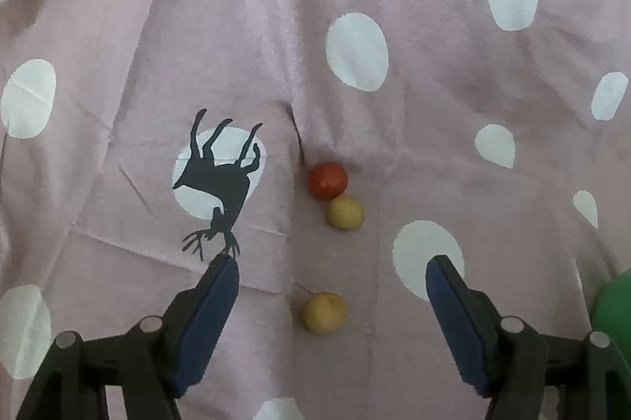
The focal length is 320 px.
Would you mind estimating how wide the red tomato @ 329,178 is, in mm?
approx. 29 mm
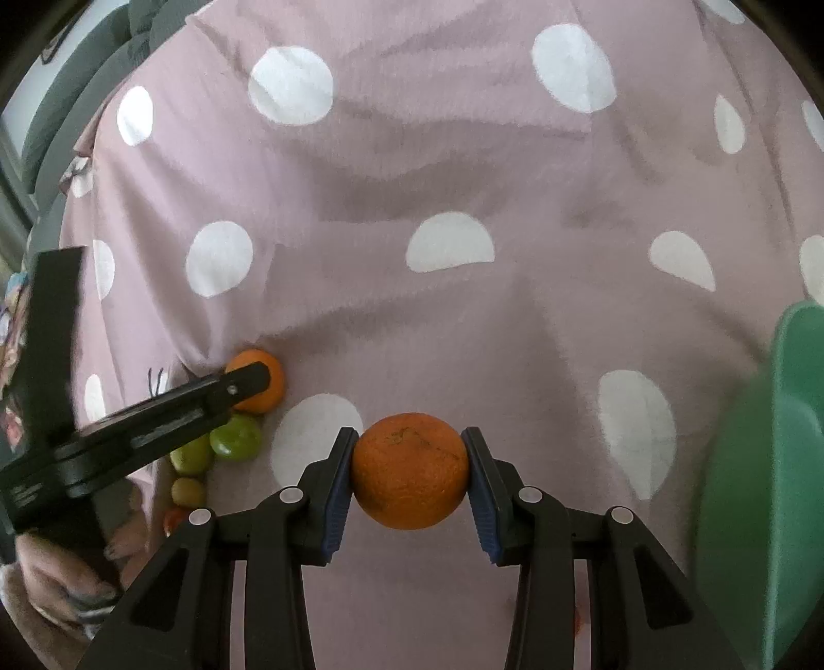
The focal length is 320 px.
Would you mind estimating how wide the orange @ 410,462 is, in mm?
approx. 38 mm
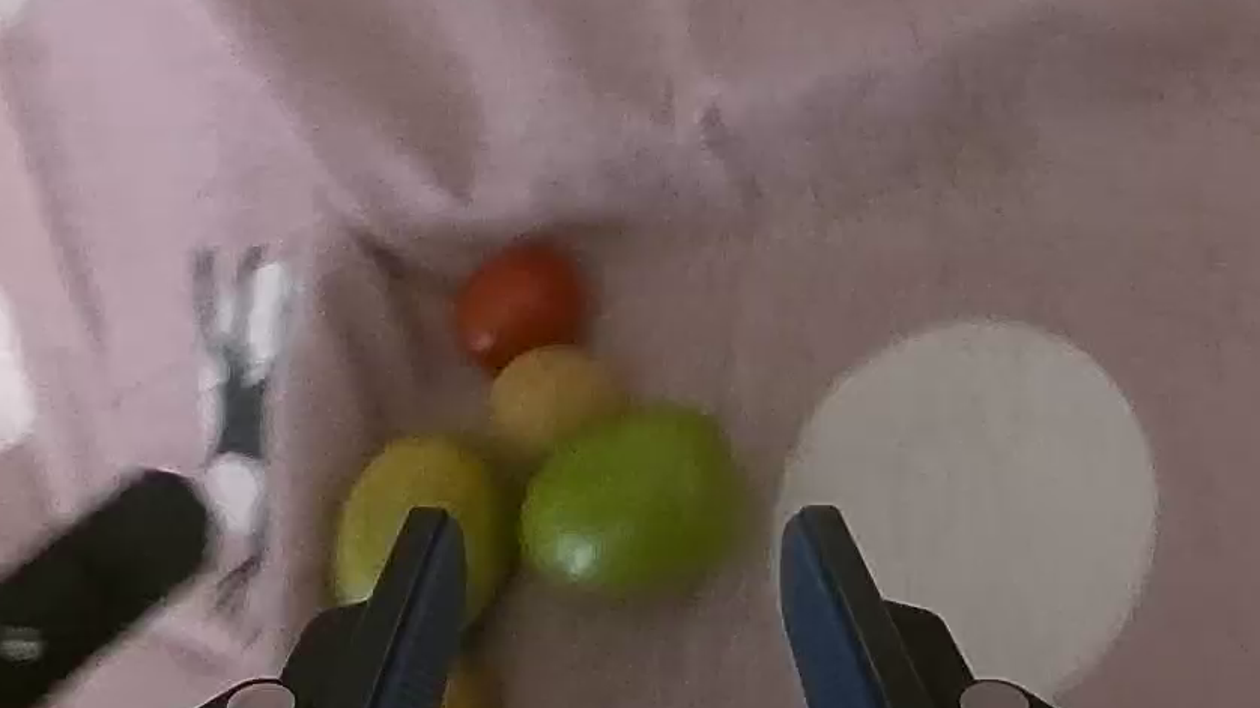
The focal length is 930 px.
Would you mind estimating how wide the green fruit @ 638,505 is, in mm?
approx. 38 mm
